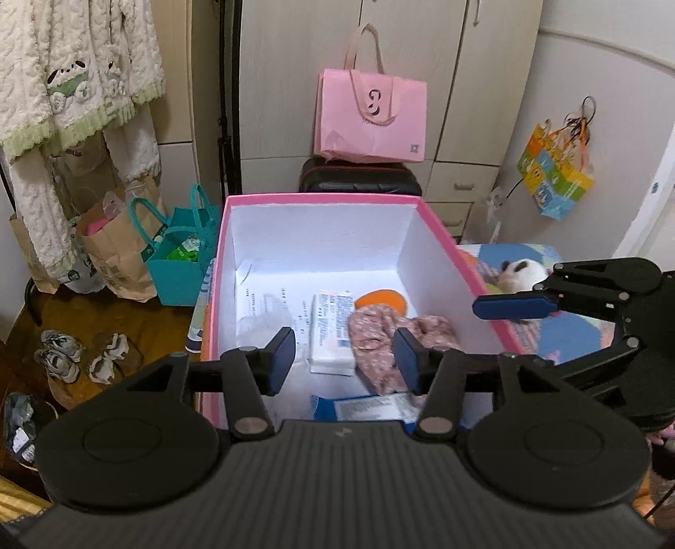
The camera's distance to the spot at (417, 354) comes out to 0.116 meters.
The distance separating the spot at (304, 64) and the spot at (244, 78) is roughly 0.180 meters.
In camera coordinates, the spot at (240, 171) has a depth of 0.981 meters.
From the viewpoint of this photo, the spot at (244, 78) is 0.781 meters away.
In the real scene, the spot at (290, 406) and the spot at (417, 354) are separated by 0.176 meters, point to point.
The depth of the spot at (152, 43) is 0.612 meters.
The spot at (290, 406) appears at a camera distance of 0.249 meters.
